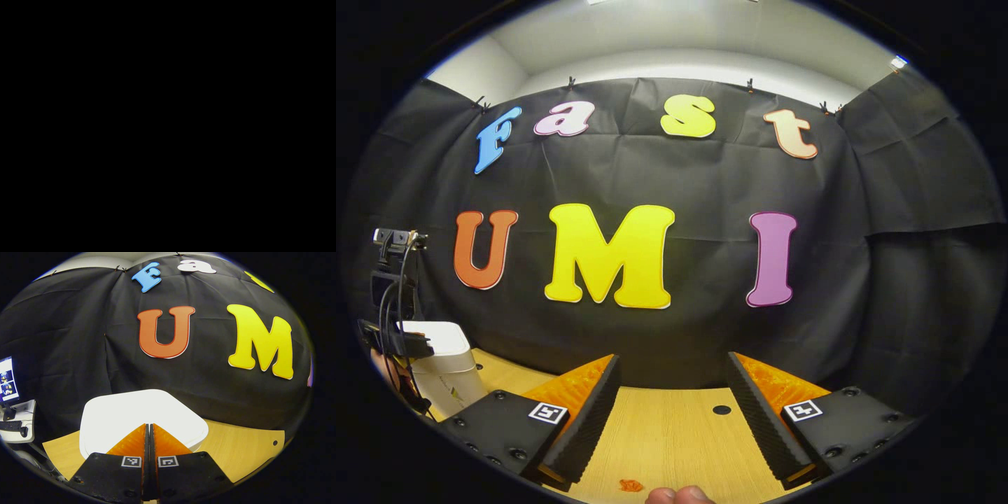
Of the two, the surface at column 206, row 376 and the surface at column 144, row 339, which one is farther back?
the surface at column 144, row 339
The black cloth wall at pixel column 68, row 343 is how far from the camera (centimeters)? Round it.
Around 46 cm.
How far from the camera would you say the surface at column 83, row 314 is (centimeters)? Round it.
It's roughly 46 cm from the lens.
The surface at column 206, row 407 — depth (centimeters)? Round it.
Looks like 49 cm.
